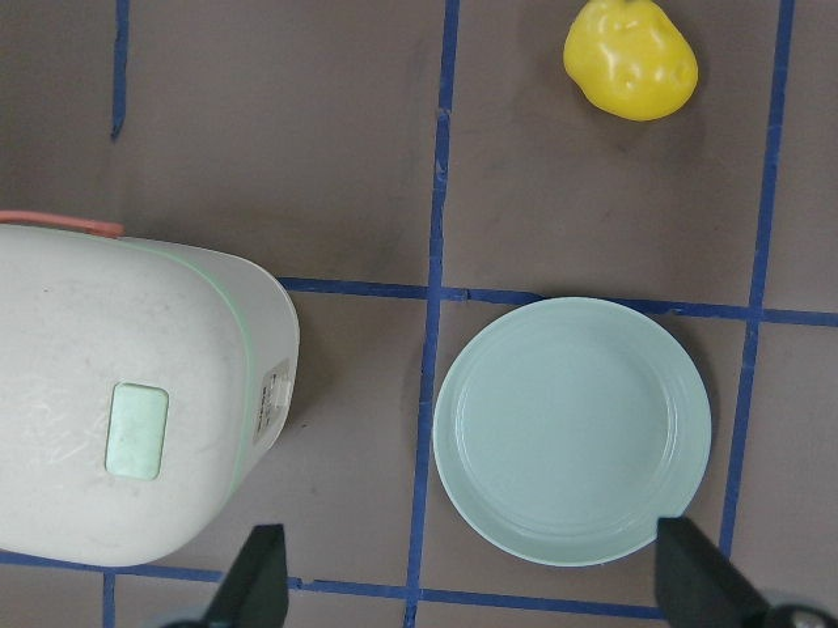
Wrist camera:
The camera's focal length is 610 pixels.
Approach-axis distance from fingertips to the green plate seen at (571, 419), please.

0.293 metres.

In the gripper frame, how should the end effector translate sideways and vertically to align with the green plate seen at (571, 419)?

Right: 0.100 metres; down: 0.049 metres.

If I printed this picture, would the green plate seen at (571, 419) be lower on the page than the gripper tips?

No.

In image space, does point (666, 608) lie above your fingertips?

No.

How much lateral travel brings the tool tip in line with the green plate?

Right: 0.100 metres.

